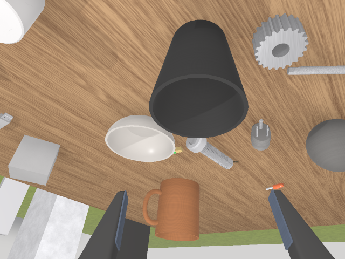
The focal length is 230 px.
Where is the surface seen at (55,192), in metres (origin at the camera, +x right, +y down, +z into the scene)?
(-0.331, 0.180, 0.659)

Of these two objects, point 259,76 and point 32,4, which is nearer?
point 32,4

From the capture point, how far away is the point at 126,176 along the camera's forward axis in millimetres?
521

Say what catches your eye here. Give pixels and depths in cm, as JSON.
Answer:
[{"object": "bowl", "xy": [140, 139], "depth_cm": 37.1}, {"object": "cup", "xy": [198, 96], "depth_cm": 23.1}, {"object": "plug", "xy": [261, 136], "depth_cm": 31.0}, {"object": "gear", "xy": [277, 35], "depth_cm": 19.2}, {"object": "cylinder", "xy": [17, 18], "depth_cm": 17.3}, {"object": "bolt", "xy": [209, 151], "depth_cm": 35.7}]

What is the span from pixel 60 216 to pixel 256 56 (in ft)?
5.232

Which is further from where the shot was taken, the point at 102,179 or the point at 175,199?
the point at 102,179

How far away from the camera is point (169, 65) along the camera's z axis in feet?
0.569

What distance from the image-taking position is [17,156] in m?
0.381

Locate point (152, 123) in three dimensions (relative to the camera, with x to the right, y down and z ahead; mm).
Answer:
(-25, -7, 297)

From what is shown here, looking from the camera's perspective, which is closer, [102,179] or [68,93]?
[68,93]

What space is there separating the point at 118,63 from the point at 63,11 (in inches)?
2.75

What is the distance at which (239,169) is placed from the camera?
447mm

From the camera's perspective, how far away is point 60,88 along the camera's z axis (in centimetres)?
29.8

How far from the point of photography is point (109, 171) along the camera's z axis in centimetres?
50.6

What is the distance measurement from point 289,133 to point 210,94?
180 mm

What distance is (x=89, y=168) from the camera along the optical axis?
0.500 meters

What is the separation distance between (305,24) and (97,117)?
27.7 centimetres

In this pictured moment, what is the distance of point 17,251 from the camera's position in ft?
4.731
